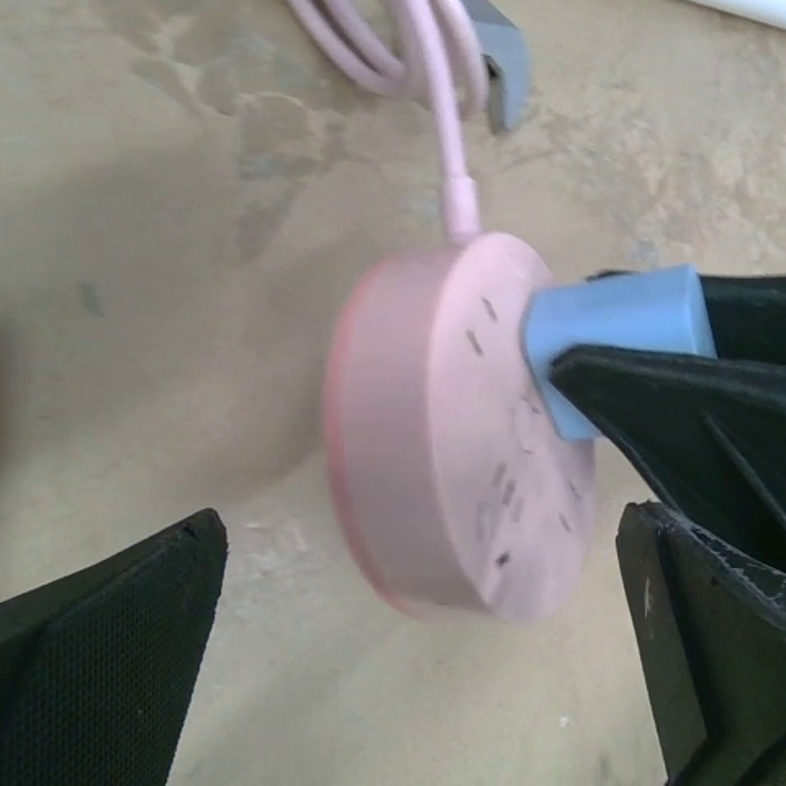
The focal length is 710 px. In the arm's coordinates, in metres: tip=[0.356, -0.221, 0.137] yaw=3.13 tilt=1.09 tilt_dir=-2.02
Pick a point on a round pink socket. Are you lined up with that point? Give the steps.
Round pink socket: at (462, 487)
Where the gripper would land, going straight down: (433, 514)
Gap right in the picture: about 0.005 m
Gap up in the picture: about 0.006 m
Picture right, in the arm's axes = (cos(yaw), sin(yaw)) = (cos(3.13), sin(3.13)) = (-1.000, 0.012)
Picture up, in the arm's axes = (-sin(yaw), cos(yaw)) = (-0.012, -1.000)
Move = gap right * picture right + gap up * picture up = 0.005 * (-1.000, 0.012) + 0.006 * (-0.012, -1.000) = (-0.005, -0.006) m
New position = tip + move = (0.356, -0.221) + (-0.005, -0.006) = (0.351, -0.227) m
Length of the move = sqrt((-0.005)^2 + (-0.006)^2) = 0.008 m
Lined up (within 0.02 m)? 0.008 < 0.02, so yes
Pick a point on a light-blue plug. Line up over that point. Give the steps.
Light-blue plug: at (631, 310)
Where the gripper would land, going straight down: (433, 514)
Gap right in the picture: about 0.046 m
Gap up in the picture: about 0.048 m
Picture right, in the arm's axes = (cos(yaw), sin(yaw)) = (cos(3.13), sin(3.13)) = (-1.000, 0.012)
Picture up, in the arm's axes = (-sin(yaw), cos(yaw)) = (-0.012, -1.000)
Move = gap right * picture right + gap up * picture up = 0.046 * (-1.000, 0.012) + 0.048 * (-0.012, -1.000) = (-0.047, -0.047) m
New position = tip + move = (0.356, -0.221) + (-0.047, -0.047) = (0.309, -0.268) m
Length of the move = sqrt((-0.047)^2 + (-0.047)^2) = 0.066 m
Lined up to begin with (within 0.02 m)? 0.066 >= 0.02, so no
